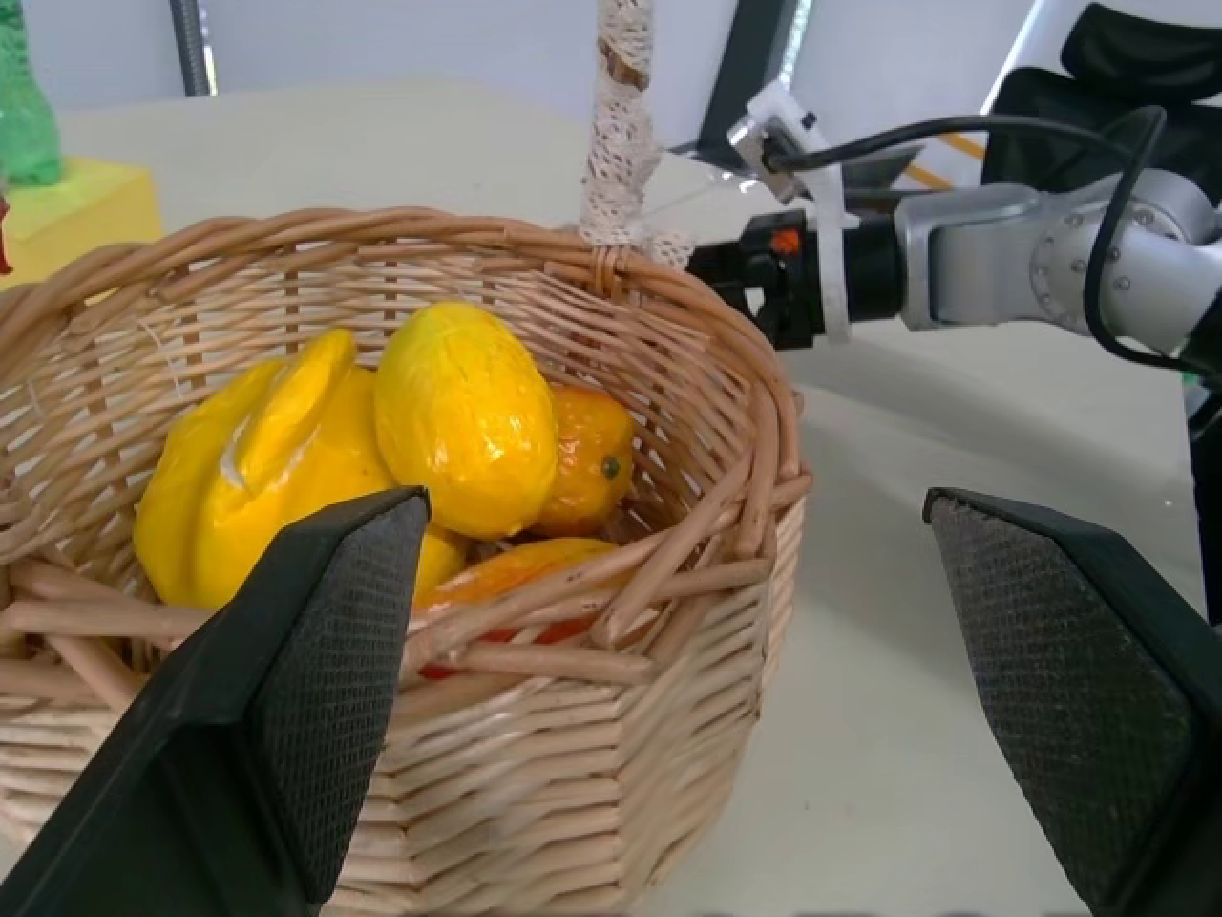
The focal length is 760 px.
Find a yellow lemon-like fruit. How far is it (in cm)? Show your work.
Location: (464, 419)
Endpoints: (392, 341), (545, 501)
Apparent size = √((545 − 392)² + (501 − 341)²) = 221 px
Actual size ≈ 6.4 cm
Depth = focal length × actual size / apparent size = 760 × 6.4 / 221 = 22.0 cm
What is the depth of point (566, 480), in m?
0.232
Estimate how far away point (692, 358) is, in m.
0.240
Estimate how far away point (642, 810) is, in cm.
15.4
